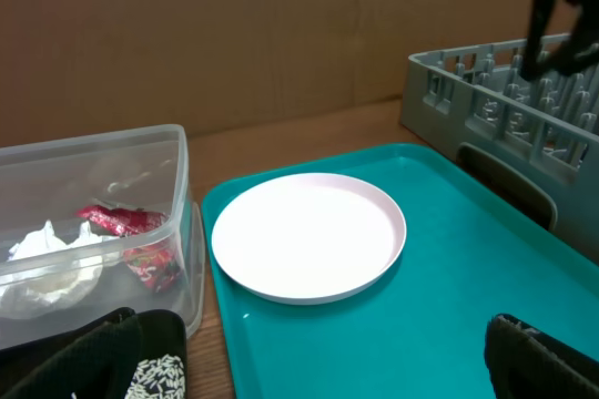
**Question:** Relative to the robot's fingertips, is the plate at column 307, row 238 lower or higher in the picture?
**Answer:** higher

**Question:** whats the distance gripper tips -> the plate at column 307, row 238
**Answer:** around 266 mm

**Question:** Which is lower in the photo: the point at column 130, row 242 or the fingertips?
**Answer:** the fingertips

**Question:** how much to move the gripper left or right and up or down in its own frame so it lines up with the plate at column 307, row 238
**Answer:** 7 mm to the left, then 121 mm down

